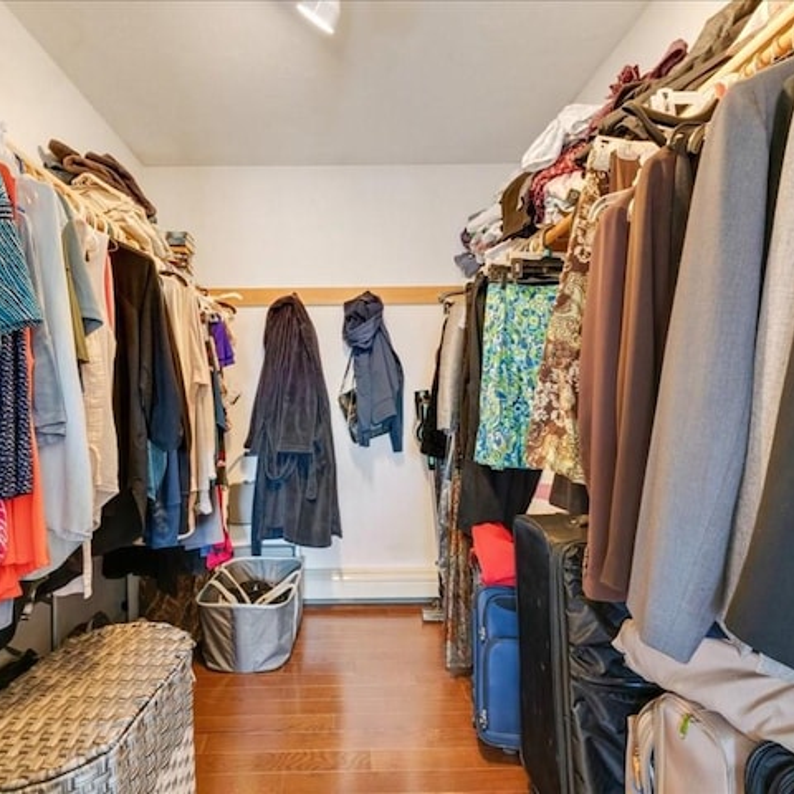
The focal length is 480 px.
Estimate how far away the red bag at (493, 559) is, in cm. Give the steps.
Endpoints: (493, 522), (493, 586)
True size ≈ 20.4 cm
Apparent size = 586 - 522 = 64 px
Distance = focal length * true size / apparent size = 480 * 20.4 / 64 = 153.0 cm
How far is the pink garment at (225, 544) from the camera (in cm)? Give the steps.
Endpoints: (224, 485), (210, 570)
True size ≈ 33.2 cm
Apparent size = sqrt((224 - 210)^2 + (570 - 485)^2) = 86 px
Distance = focal length * true size / apparent size = 480 * 33.2 / 86 = 185.3 cm
